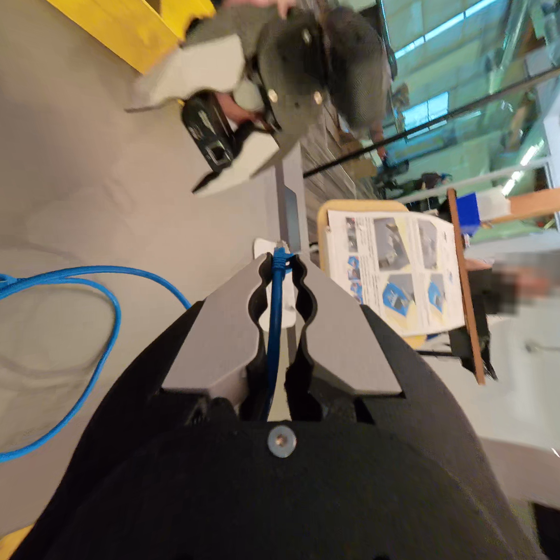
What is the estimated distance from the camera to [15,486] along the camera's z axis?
21.8cm

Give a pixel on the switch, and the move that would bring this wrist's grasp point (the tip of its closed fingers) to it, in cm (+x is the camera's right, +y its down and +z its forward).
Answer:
(209, 127), offset (-5.4, -10.1, 2.6)

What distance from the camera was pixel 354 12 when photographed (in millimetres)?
155

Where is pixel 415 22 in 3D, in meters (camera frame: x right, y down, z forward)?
(2.666, -5.065, 4.623)

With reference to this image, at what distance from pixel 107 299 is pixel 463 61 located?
7.350 m

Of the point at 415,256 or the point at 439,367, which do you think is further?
the point at 439,367

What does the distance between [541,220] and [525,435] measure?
3041mm

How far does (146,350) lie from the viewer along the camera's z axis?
0.074 metres

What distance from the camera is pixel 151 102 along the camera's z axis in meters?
0.164

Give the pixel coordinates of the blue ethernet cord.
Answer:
(274,318)

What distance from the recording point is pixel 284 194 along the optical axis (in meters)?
0.723

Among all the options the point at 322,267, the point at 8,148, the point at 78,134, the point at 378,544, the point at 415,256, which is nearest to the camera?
the point at 378,544

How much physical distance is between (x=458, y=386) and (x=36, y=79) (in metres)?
5.156

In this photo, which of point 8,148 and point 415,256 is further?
point 415,256

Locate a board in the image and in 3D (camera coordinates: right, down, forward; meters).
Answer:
(394, 272), at (0.256, -0.016, 0.527)

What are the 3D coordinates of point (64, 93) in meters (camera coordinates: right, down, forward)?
(-0.265, -0.230, 0.289)

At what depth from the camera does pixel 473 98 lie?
15.251 ft

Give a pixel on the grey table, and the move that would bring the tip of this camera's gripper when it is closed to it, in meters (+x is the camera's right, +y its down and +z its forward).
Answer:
(75, 181), offset (-0.250, -0.105, 0.135)

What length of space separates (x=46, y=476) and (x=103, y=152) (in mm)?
378

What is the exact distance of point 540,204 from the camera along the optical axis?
202.4 cm

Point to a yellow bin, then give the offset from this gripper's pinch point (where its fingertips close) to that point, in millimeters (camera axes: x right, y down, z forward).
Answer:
(121, 27), offset (-211, -320, 159)

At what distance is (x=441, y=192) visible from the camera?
363.2 cm
